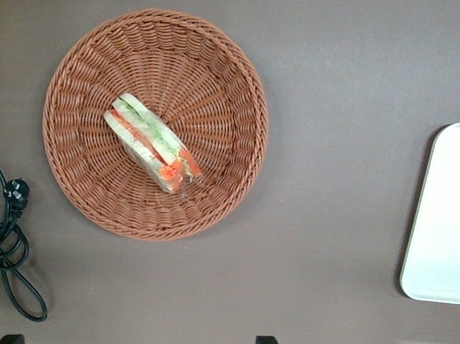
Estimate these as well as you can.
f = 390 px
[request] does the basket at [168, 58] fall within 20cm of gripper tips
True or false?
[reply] false
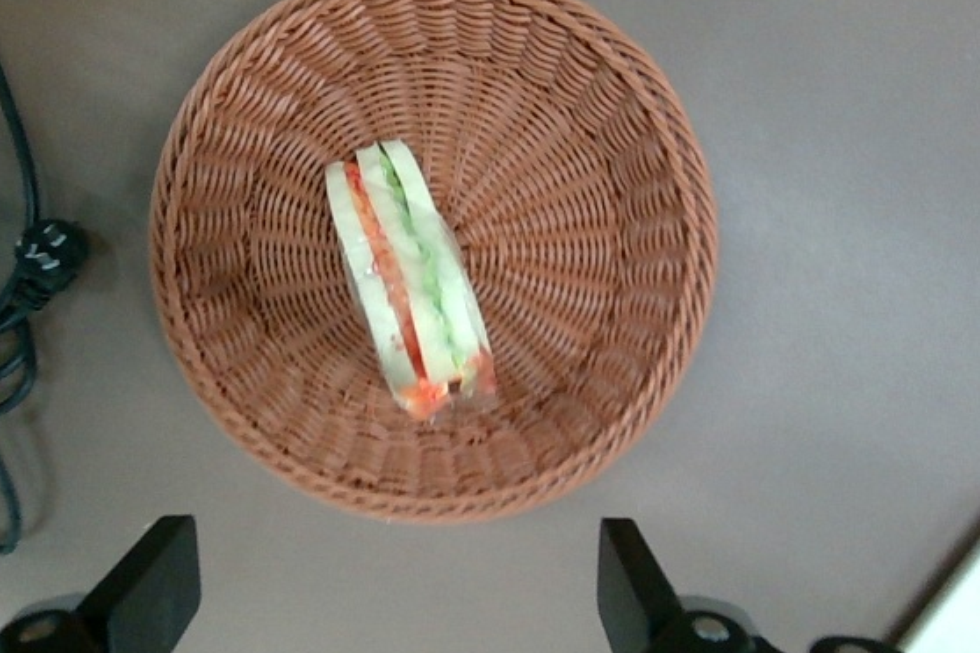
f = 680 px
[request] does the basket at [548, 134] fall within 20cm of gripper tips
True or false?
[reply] false
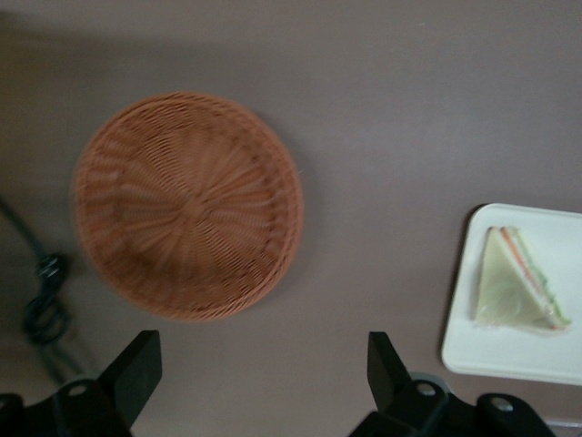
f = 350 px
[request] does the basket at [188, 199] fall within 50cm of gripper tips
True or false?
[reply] true
